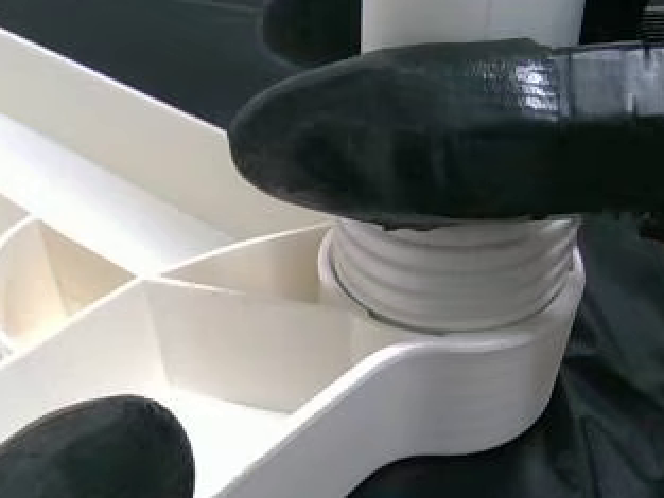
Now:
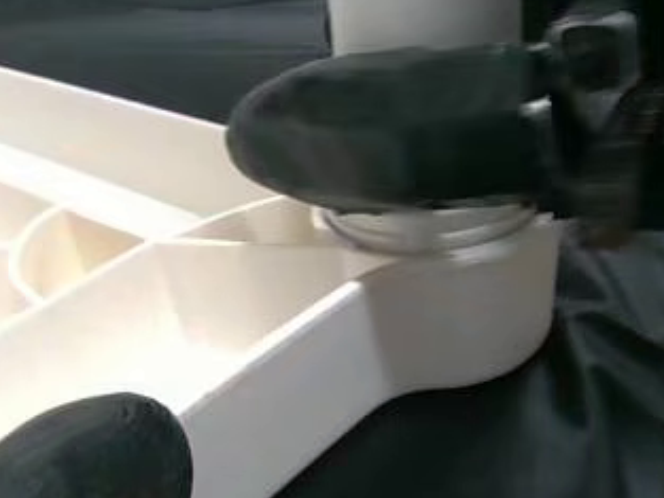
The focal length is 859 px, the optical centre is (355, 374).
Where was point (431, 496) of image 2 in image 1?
out of view
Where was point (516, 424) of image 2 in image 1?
[509, 482]
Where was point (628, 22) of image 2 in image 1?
moved
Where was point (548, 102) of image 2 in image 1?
moved
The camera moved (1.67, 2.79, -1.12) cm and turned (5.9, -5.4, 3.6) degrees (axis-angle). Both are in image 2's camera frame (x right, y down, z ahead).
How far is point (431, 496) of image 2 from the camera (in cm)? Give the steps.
In image 1: out of view, so can't triangulate
Depth ≈ 17.3 cm
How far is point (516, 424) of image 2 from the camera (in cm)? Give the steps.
In image 1: (509, 482)
Lens distortion: small
With the camera's turn undone = (509, 482) rotated by (-5.9, 5.4, -3.6) degrees = (608, 564)
Parallax in y = 564 - 424 = 140 px
Pixels from centre = 564 - 374 = 190 px
Depth = (focal length * move down - pixels from centre * move ahead) / parallax = (859 * 2.79 - 190 * (-1.12)) / 140 = (2396.61 - (-212.8)) / 140 = 2609.41 / 140 = 18.6 cm
